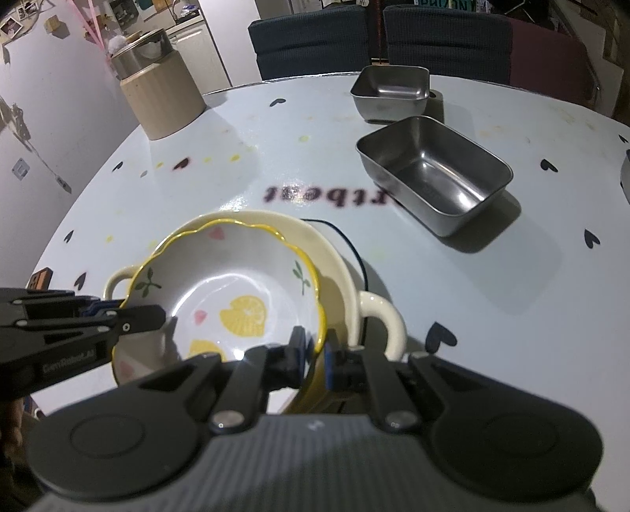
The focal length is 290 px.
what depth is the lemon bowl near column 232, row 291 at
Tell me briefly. 19.3 cm or so.
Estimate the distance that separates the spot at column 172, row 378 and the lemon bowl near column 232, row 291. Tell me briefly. Around 12.4 cm.
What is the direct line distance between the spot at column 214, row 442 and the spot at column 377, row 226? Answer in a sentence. The distance is about 24.3 cm.
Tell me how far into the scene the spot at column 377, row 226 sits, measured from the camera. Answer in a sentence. I'd estimate 26.6 cm.
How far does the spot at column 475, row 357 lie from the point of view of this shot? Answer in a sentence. It's about 18.4 cm away.
